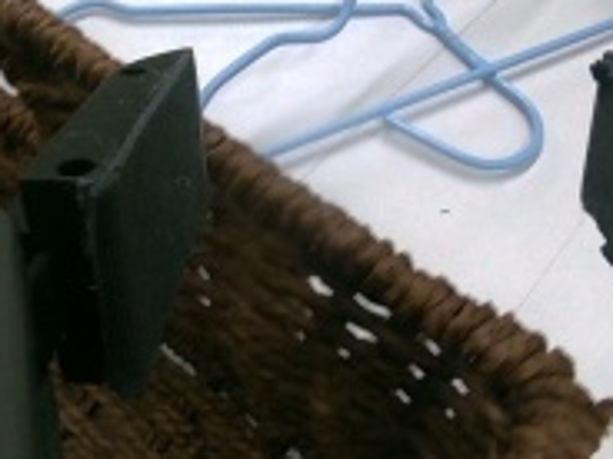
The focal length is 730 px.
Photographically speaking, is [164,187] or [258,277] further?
[258,277]

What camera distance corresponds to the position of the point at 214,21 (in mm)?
322

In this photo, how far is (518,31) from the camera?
1.041ft

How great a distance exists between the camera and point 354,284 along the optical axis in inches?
5.01

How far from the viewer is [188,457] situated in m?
0.218

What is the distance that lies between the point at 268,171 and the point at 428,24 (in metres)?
0.212

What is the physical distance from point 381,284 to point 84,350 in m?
0.051

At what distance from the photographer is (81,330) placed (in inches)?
3.35

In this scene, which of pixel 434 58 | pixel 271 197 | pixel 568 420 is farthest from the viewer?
pixel 434 58

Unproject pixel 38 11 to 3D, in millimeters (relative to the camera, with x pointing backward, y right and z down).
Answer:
(-162, -60, -49)

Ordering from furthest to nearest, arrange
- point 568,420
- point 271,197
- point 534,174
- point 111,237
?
point 534,174
point 271,197
point 568,420
point 111,237

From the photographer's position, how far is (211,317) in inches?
7.28

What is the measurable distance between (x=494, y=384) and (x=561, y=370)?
0.035 ft

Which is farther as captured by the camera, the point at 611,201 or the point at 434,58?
the point at 434,58

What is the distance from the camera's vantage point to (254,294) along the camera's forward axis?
0.522 ft

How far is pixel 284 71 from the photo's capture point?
0.304 meters

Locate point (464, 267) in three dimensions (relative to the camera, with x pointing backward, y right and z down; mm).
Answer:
(-253, 56, 13)

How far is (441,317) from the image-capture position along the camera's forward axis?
0.377ft

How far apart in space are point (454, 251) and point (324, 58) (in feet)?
0.352

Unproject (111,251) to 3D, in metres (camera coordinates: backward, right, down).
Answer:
(-0.082, -0.021, 0.002)

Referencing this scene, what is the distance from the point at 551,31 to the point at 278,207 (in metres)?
0.237

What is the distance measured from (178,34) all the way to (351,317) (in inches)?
8.48

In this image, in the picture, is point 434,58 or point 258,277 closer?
point 258,277
